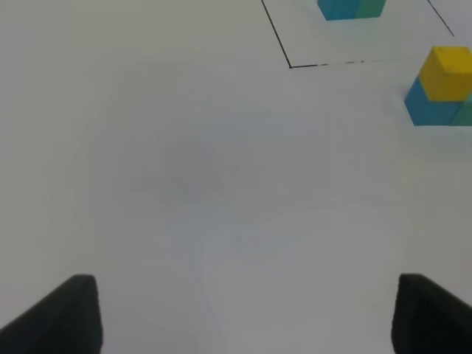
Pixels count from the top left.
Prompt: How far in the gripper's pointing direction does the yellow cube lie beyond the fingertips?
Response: ~348mm

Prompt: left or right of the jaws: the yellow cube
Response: right

